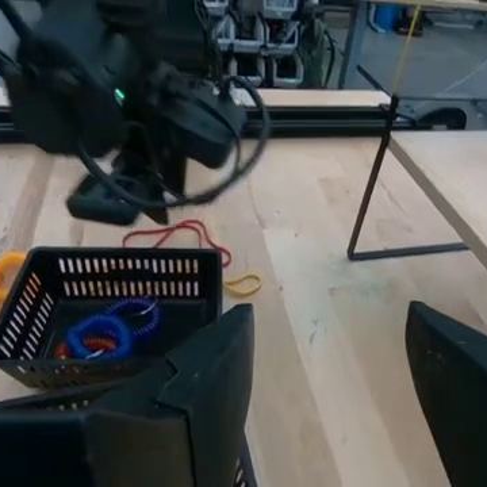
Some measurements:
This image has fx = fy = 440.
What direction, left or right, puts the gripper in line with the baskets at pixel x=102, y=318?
left

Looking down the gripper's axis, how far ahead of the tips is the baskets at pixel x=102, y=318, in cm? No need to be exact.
about 21 centimetres

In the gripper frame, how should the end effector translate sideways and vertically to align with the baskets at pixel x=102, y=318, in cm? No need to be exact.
left: 16 centimetres, down: 12 centimetres

